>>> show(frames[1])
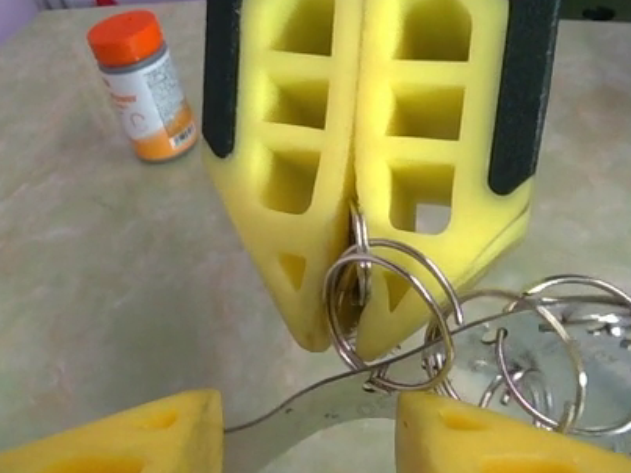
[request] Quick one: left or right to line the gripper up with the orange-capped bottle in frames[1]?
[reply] left
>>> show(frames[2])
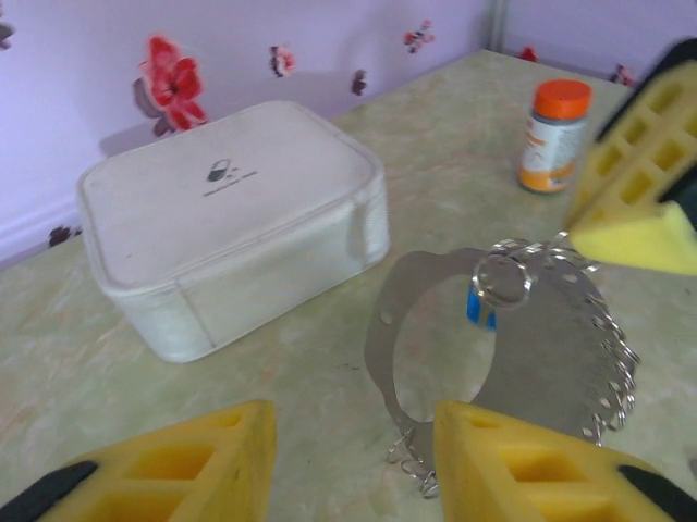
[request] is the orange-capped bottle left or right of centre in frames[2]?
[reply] right
